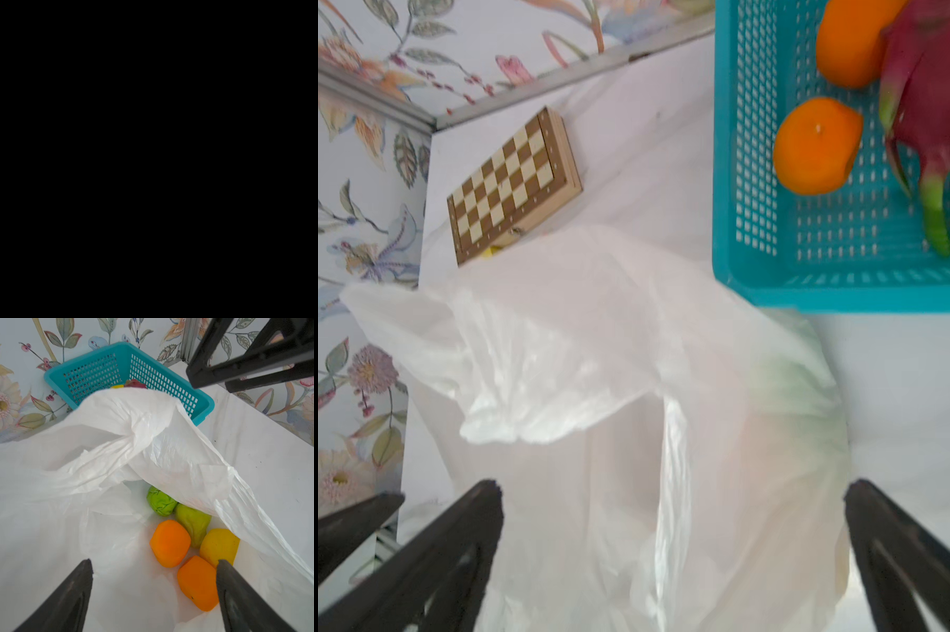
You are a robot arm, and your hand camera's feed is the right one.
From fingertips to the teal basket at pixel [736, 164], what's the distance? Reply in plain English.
Estimated at 249 millimeters.
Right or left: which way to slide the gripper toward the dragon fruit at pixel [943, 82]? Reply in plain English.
I'm going with right.
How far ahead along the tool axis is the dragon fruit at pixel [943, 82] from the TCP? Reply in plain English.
That'd be 201 millimeters.
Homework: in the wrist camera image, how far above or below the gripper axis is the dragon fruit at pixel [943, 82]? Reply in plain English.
Nudge it 102 millimeters up.
